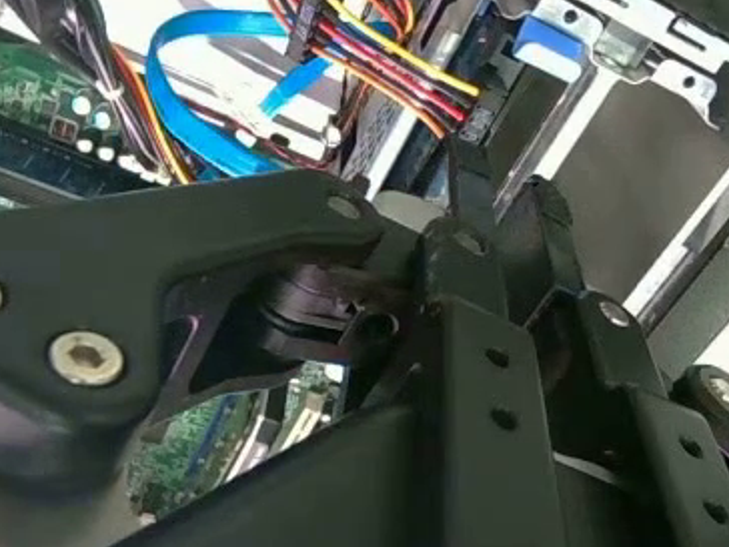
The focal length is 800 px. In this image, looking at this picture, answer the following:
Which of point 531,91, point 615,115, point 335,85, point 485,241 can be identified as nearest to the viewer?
point 485,241

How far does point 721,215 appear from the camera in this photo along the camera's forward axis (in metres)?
0.203

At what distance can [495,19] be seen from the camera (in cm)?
19.4

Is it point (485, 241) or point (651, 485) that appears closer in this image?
point (651, 485)

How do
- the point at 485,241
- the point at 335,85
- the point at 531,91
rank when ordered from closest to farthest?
the point at 485,241
the point at 531,91
the point at 335,85

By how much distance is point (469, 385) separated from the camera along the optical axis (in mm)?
83

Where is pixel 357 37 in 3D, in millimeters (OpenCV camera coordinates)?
(-2, -58, 195)

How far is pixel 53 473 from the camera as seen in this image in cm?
6.9

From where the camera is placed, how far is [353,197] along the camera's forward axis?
0.119 metres

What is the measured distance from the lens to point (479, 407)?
0.266ft

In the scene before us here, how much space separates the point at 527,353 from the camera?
94 mm

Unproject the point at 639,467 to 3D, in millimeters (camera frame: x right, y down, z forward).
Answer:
(31, 22, 88)

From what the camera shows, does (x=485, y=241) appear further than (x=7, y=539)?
Yes

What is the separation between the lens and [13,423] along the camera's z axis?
2.59 inches

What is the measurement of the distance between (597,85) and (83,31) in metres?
0.173

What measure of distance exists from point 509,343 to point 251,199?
3.8 cm

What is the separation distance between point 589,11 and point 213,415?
0.327m

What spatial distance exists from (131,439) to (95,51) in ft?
0.763

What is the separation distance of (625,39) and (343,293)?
0.119 m

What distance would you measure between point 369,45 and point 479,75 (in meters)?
0.028

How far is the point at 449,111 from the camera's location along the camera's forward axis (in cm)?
19.8

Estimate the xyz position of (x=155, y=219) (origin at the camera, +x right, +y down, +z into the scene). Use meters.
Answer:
(-0.023, -0.006, 0.092)

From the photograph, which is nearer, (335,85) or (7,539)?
(7,539)
